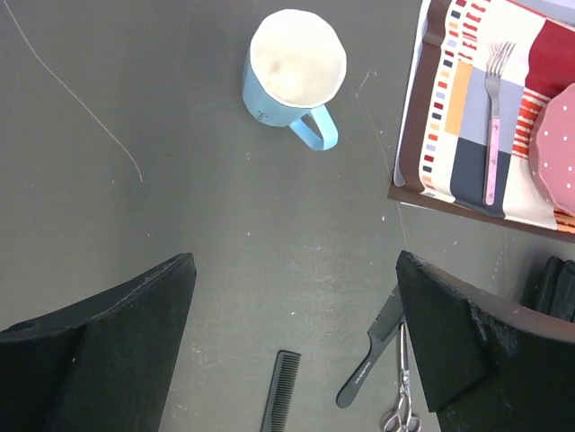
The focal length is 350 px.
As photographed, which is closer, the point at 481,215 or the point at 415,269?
the point at 415,269

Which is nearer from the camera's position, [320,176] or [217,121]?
[217,121]

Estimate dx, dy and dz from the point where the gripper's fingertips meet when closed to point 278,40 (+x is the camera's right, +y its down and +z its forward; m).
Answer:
(-0.013, -0.165, 0.139)

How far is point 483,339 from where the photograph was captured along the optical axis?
0.264ft

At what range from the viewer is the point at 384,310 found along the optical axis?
1.450 ft

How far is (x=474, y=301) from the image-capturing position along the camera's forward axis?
0.091 meters

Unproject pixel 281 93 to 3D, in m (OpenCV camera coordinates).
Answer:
(-0.009, -0.110, 0.314)

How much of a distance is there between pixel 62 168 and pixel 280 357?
0.308m

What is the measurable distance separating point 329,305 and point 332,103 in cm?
24.2

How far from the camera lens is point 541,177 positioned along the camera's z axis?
479mm

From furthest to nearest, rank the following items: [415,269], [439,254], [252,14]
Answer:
[439,254] > [252,14] > [415,269]

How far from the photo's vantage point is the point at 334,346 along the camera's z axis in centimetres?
42.5

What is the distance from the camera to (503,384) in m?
0.073

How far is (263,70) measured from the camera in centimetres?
29.4

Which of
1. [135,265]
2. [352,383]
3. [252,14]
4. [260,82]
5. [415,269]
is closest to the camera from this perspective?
[415,269]

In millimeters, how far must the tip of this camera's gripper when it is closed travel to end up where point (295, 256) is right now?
263

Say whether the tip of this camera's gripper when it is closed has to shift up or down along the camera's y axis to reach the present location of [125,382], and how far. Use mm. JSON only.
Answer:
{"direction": "down", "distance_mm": 24}

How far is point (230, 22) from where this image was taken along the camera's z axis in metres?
0.387

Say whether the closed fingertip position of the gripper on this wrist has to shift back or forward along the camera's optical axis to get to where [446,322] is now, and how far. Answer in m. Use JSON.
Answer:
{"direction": "back", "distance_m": 0.049}

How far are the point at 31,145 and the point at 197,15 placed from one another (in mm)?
215

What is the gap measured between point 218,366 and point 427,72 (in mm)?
440

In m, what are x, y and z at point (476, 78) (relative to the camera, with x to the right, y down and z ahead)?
(0.249, -0.185, 0.469)

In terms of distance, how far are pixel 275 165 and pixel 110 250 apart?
0.648ft

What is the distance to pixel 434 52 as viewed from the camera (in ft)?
1.477

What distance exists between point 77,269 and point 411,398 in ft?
1.396

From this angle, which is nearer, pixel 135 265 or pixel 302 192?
pixel 135 265

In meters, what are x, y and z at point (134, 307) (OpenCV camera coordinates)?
(-0.043, 0.025, 0.096)
